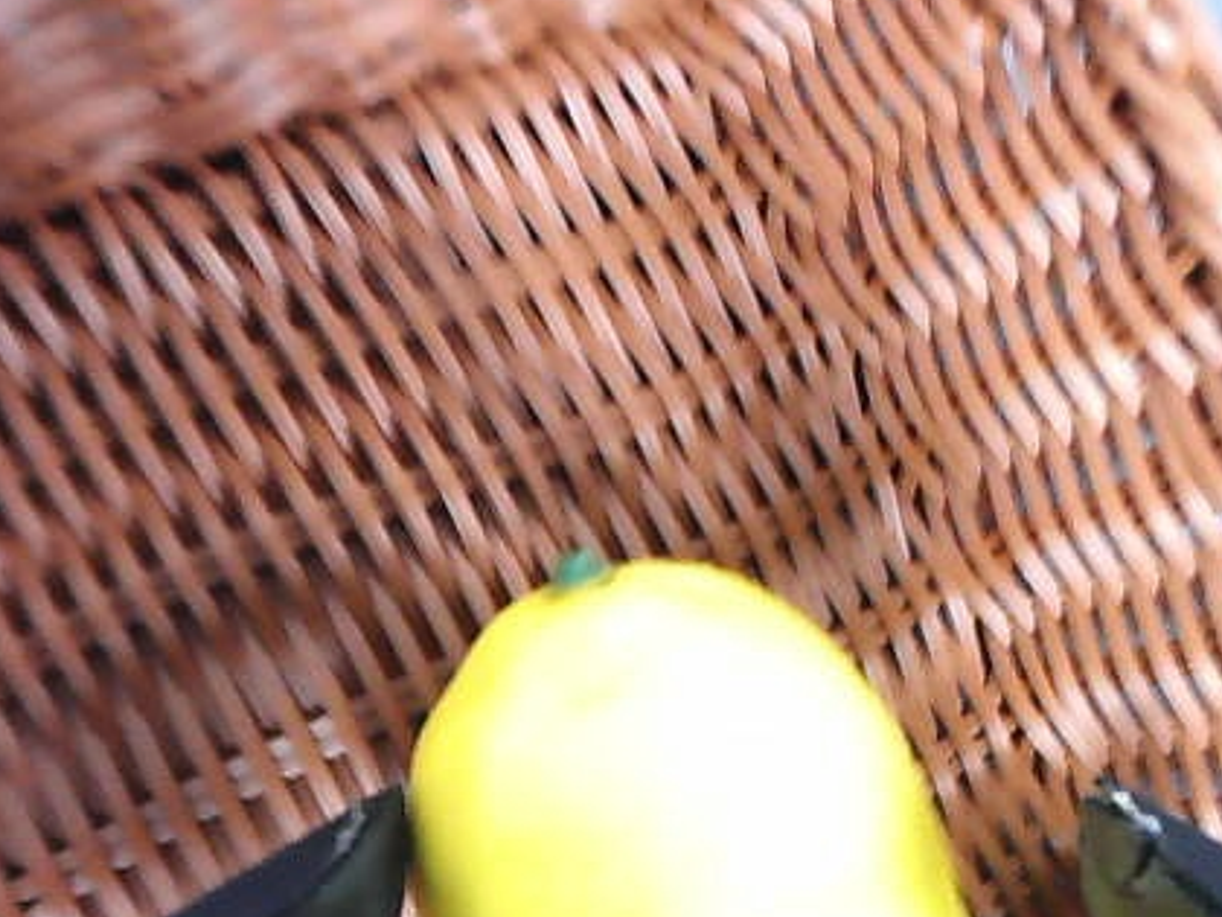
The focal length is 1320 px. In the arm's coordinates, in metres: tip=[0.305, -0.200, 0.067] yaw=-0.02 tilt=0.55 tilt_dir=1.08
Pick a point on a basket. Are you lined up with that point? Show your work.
Basket: at (673, 243)
Going straight down, the gripper lands at: (748, 828)
Gap right in the image ≈ 0.001 m
Gap up in the image ≈ 0.077 m
Image right, in the arm's axes = (cos(yaw), sin(yaw)) = (cos(-0.02), sin(-0.02)) = (1.000, -0.020)
Image up, in the arm's axes = (-sin(yaw), cos(yaw)) = (0.020, 1.000)
Move = gap right × image right + gap up × image up = 0.001 × (1.000, -0.020) + 0.077 × (0.020, 1.000) = (0.003, 0.077) m
Goal = tip + move = (0.305, -0.200) + (0.003, 0.077) = (0.308, -0.123) m
Distance to move = √(0.003² + 0.077²) = 0.077 m
Lined up (within 0.02 m)? 0.077 ≥ 0.02, so no
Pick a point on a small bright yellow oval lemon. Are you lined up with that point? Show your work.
Small bright yellow oval lemon: at (685, 912)
Going straight down, the gripper lands at: (748, 828)
Gap right in the image ≈ -0.009 m
Gap up in the image ≈ -0.007 m
Image right, in the arm's axes = (cos(yaw), sin(yaw)) = (cos(-0.02), sin(-0.02)) = (1.000, -0.020)
Image up, in the arm's axes = (-sin(yaw), cos(yaw)) = (0.020, 1.000)
Move = gap right × image right + gap up × image up = -0.009 × (1.000, -0.020) + (-0.007) × (0.020, 1.000) = (-0.009, -0.007) m
Goal = tip + move = (0.305, -0.200) + (-0.009, -0.007) = (0.296, -0.207) m
Distance to move = √((-0.009)² + (-0.007)²) = 0.011 m
Lined up (within 0.02 m)? 0.011 < 0.02, so yes
